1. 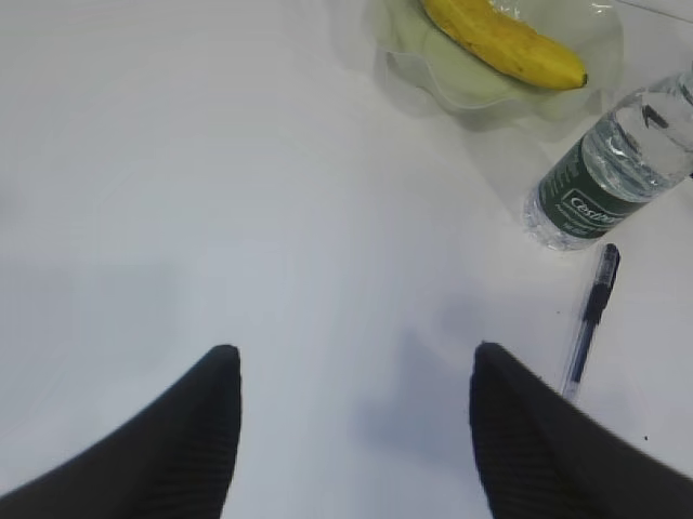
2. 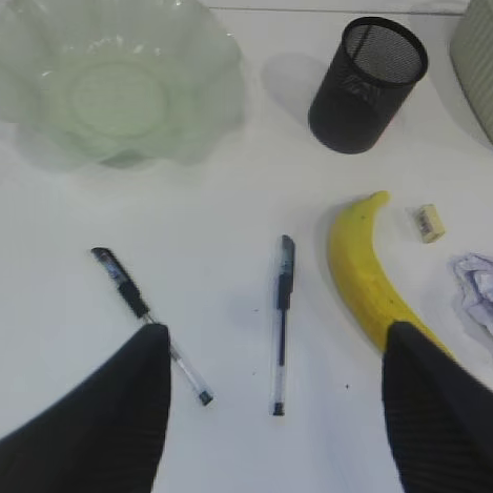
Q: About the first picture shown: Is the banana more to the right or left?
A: right
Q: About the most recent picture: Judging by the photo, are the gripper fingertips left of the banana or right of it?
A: left
